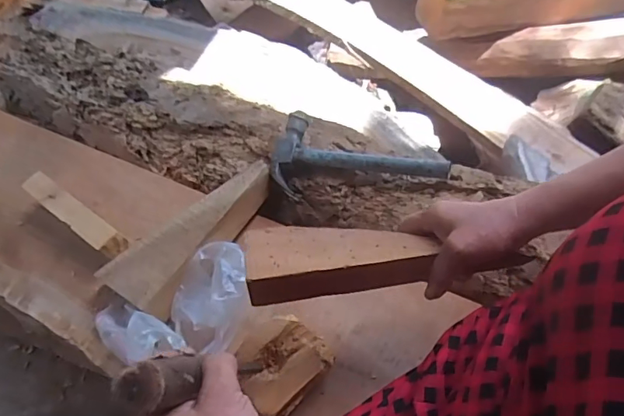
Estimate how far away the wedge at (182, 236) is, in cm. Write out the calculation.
Edges: (102, 289), (269, 175)
Actual span ≈ 26.2 cm
Span in pixels = √((269 − 102)² + (289 − 175)²) = 202 px
Focal length ≈ 500 px
Depth = focal length × actual span ÷ span in pixels = 500 × 26.2 ÷ 202 = 64.9 cm
